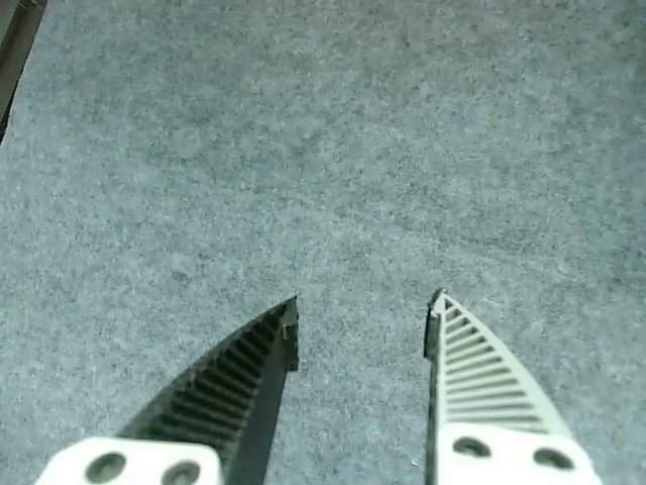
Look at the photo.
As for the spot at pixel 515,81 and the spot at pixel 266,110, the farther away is the spot at pixel 266,110.
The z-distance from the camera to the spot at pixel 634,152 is 226 millimetres.
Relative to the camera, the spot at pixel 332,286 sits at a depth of 259 millimetres.
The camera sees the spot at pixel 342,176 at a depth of 265 millimetres.
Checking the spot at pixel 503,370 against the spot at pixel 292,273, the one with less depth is the spot at pixel 503,370.
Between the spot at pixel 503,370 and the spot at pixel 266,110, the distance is 230 millimetres.
